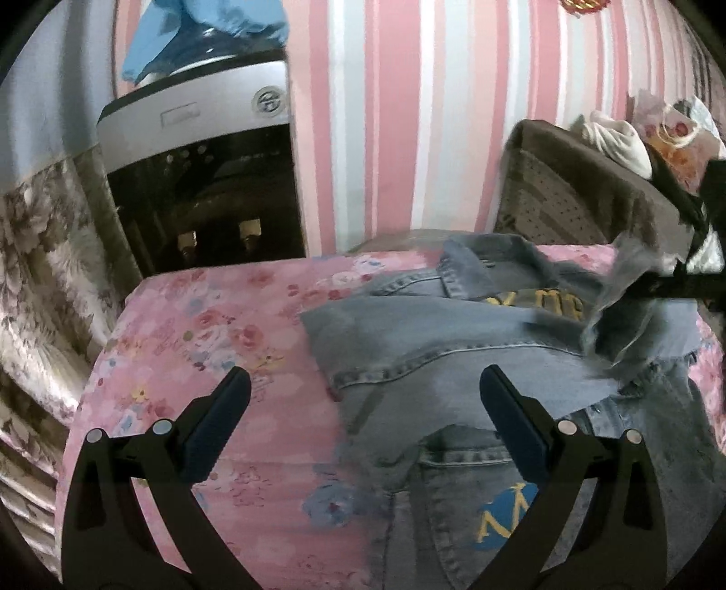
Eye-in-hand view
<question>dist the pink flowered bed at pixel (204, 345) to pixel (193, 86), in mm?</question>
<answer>About 365mm</answer>
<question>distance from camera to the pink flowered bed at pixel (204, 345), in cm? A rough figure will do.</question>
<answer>About 25cm</answer>
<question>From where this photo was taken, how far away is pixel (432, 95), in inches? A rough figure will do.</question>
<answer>About 24in</answer>
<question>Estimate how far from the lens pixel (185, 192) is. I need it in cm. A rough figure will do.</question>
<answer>About 38cm</answer>
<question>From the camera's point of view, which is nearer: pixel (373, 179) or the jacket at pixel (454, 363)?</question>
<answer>The jacket at pixel (454, 363)</answer>
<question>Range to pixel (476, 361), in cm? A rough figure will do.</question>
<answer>About 18cm</answer>
